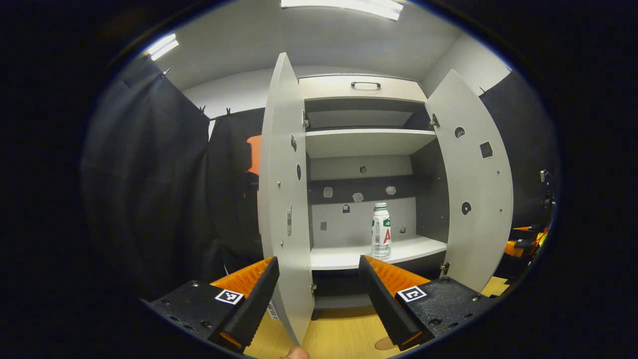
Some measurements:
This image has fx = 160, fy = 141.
**Question:** Give me the range from the camera to the spot at (302, 276).
[A] 20.3in
[B] 3.8in
[C] 6.6in
[D] 11.6in
**Answer:** D

**Question:** I need to know which is nearer the camera, the spot at (310, 294) or the spot at (427, 249).
[A] the spot at (427, 249)
[B] the spot at (310, 294)
**Answer:** B

**Question:** How far off is the spot at (361, 253) from whoever took this picture?
[A] 19.6in
[B] 12.5in
**Answer:** A

**Question:** how far away is the spot at (214, 159) from the camera in this shot
[A] 33.8in
[B] 16.7in
**Answer:** A

